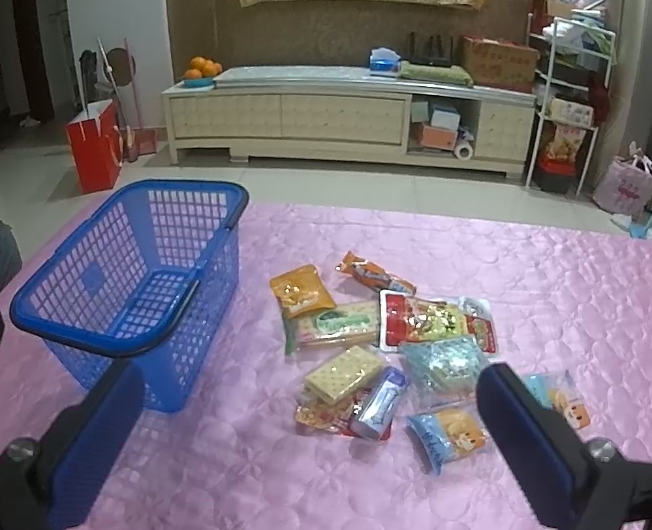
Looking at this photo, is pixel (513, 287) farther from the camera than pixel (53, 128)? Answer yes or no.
No.
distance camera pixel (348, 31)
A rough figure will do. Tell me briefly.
Close to 170 cm.
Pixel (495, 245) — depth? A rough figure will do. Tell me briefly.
58 cm.
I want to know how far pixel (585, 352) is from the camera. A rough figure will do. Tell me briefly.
Around 41 cm.
